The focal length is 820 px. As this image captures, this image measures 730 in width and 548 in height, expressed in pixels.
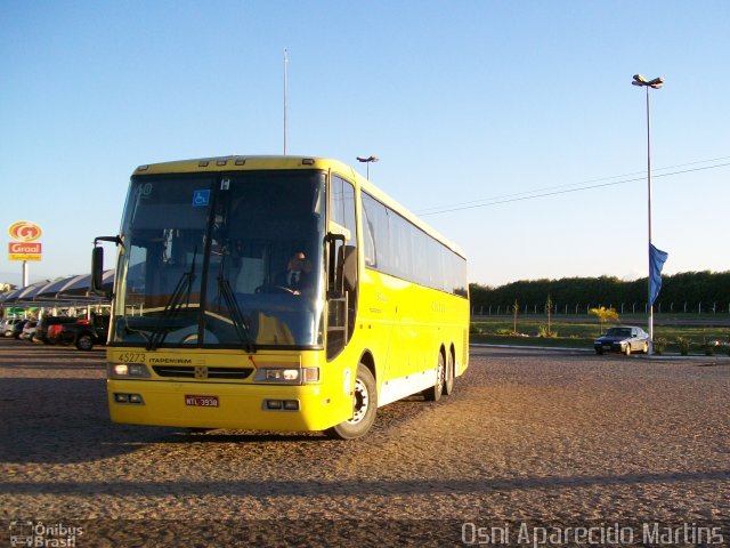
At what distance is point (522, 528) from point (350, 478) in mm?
2302

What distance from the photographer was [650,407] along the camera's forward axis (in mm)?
15484

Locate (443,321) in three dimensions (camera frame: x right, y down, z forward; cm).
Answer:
(162, 98, 1697)

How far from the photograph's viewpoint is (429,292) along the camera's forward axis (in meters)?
15.5

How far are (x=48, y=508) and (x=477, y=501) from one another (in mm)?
3628

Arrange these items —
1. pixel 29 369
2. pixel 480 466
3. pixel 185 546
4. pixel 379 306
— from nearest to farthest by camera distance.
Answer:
1. pixel 185 546
2. pixel 480 466
3. pixel 379 306
4. pixel 29 369

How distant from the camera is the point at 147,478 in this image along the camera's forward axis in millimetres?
8117

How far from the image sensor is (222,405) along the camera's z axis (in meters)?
8.88

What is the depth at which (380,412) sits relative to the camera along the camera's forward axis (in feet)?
46.4

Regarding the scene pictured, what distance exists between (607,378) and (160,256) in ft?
56.0

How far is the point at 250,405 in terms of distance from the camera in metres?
8.80

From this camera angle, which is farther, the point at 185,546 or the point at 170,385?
the point at 170,385

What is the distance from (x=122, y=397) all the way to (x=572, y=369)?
20.7 m

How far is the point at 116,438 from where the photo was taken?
10.8 m

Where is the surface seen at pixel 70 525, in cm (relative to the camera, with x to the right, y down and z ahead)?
(-225, 192, 625)

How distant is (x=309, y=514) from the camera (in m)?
6.68

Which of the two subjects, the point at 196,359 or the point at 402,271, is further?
the point at 402,271

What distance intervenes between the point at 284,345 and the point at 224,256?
1.25 metres

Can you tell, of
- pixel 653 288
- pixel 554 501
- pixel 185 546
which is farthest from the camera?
pixel 653 288

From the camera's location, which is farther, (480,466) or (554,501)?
(480,466)

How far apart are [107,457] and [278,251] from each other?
308 cm

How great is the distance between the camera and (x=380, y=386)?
11.2 metres

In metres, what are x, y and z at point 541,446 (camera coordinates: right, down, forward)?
(2.22, 2.18, 10.35)
